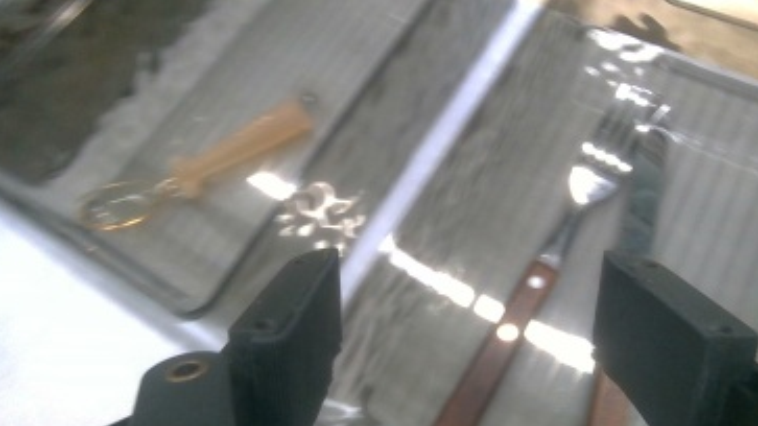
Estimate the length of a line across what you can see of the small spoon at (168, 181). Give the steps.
Real size ≈ 13.7 cm
Endpoints: (81, 222), (309, 118)
Size in pixels = √((309 − 81)² + (222 − 118)²) = 251 px
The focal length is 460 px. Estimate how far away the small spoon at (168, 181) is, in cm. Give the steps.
Depth = focal length × real size ÷ size in pixels = 460 × 13.7 ÷ 251 = 25.1 cm
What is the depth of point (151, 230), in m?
0.25
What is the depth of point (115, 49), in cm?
23.1
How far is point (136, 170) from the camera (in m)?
0.26
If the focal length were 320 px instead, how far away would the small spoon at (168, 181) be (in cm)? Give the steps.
Depth = focal length × real size ÷ size in pixels = 320 × 13.7 ÷ 251 = 17.5 cm
